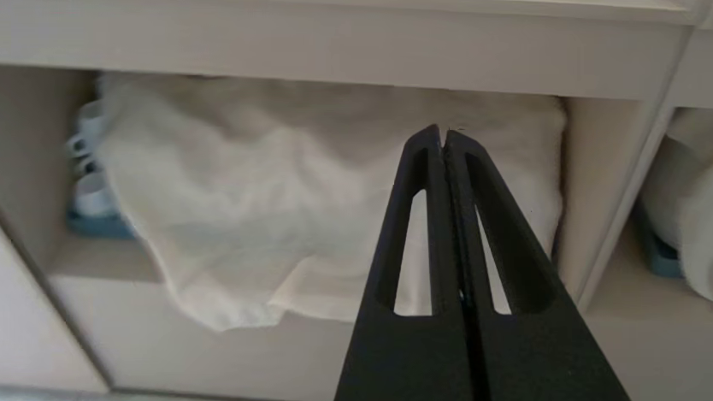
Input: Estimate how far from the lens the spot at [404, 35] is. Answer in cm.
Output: 52.3
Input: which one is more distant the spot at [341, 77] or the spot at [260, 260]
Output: spot at [260, 260]
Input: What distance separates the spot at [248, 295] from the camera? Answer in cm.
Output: 86.7
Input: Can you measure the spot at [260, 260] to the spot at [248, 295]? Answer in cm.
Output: 5.6
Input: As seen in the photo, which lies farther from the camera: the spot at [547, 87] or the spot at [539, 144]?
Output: spot at [539, 144]
